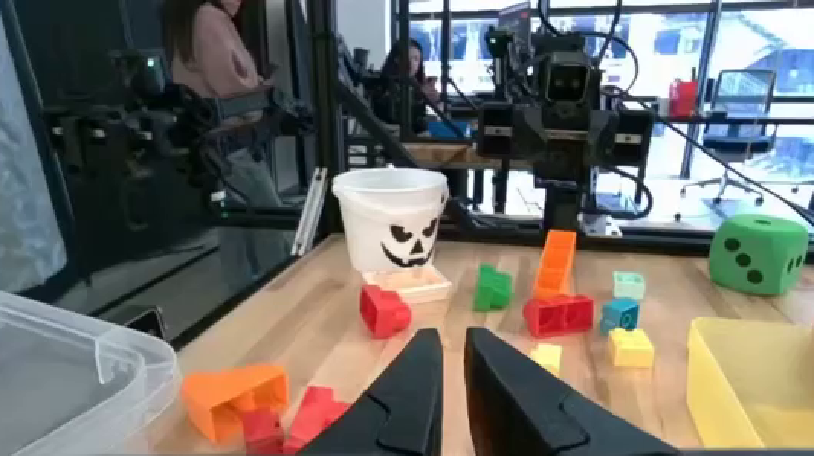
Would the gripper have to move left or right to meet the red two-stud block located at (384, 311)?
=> left
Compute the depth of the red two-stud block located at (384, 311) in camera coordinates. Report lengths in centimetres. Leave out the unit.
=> 48.2
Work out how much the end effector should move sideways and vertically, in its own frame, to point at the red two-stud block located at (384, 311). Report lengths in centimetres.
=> 4.2 to the left, 15.0 down
